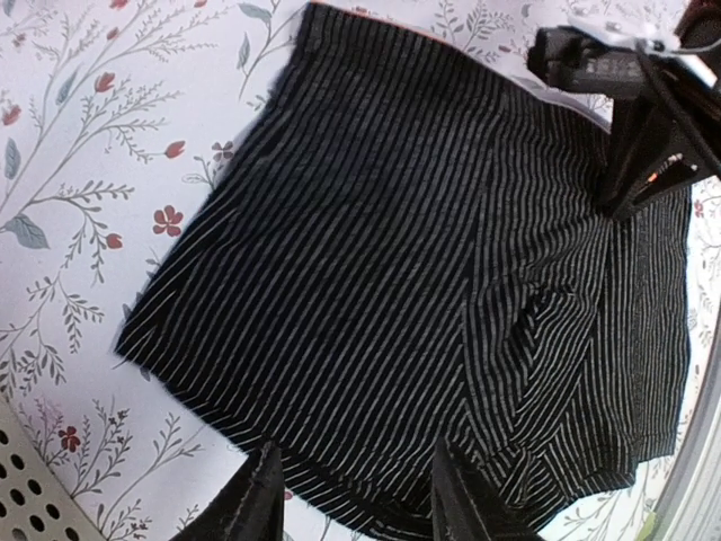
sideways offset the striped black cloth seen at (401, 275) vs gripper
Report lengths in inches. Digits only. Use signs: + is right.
0.8

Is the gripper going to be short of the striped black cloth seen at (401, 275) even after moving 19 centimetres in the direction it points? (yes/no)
no

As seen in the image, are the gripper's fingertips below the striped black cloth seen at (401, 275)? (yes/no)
yes

